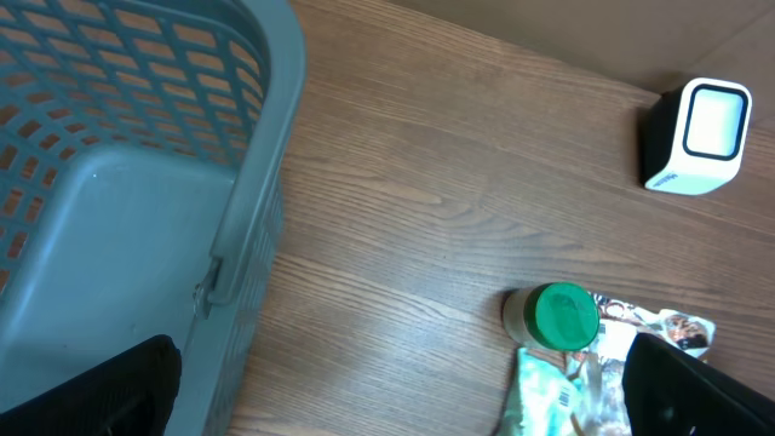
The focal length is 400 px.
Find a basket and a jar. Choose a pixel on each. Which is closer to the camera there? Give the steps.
Basket: at (109, 151), depth ≈ 41.8 cm
Jar: at (550, 310), depth ≈ 37.5 cm
Depths: 37.5 < 41.8
Answer: jar
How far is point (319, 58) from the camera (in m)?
0.513
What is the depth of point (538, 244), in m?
0.481
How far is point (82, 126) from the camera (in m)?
0.387
